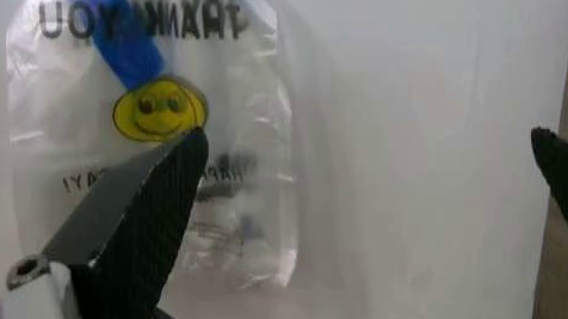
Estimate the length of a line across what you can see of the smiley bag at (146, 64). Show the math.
Physical span ~ 28.7 cm
Edge pixels: (7, 70), (277, 60)
Apparent span = sqrt((277 - 7)**2 + (70 - 60)**2) = 270 px
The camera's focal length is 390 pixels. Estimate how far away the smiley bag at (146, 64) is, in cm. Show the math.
Depth = focal length * physical span / apparent span = 390 * 28.7 / 270 = 41.5 cm
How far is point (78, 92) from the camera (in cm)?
43.2
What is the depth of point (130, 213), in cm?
8.1
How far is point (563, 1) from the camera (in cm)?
46.6
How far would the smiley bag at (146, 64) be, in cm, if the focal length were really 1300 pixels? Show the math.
Depth = focal length * physical span / apparent span = 1300 * 28.7 / 270 = 138.2 cm
